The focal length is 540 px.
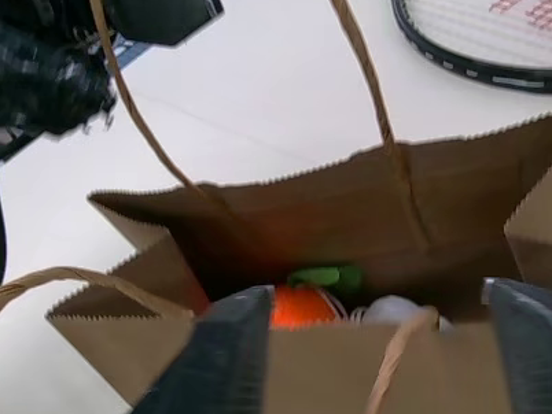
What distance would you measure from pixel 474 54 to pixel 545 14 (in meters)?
0.072

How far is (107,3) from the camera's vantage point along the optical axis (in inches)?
7.30

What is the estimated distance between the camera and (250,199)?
24.0cm

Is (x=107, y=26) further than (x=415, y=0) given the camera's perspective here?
No

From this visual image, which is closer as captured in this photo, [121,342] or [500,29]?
[121,342]

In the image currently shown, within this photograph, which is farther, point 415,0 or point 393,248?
point 415,0

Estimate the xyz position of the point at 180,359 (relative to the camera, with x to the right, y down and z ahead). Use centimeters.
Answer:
(-1.3, 2.1, 7.5)

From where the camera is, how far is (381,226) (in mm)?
242

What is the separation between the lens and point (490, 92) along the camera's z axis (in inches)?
15.96

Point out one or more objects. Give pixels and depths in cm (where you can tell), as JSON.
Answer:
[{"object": "white toy", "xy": [393, 313]}, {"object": "orange carrot", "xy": [301, 306], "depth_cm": 26.8}]

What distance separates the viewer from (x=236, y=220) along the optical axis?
9.96 inches

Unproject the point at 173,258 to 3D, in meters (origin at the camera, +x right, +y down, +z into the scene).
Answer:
(-0.042, 0.021, 0.227)

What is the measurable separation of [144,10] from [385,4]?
41.7 centimetres

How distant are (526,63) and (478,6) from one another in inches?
3.98

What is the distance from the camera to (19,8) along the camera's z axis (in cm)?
18.2

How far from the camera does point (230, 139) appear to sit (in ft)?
1.593

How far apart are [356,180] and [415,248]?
0.053 m

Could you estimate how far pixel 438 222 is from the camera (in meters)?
0.230
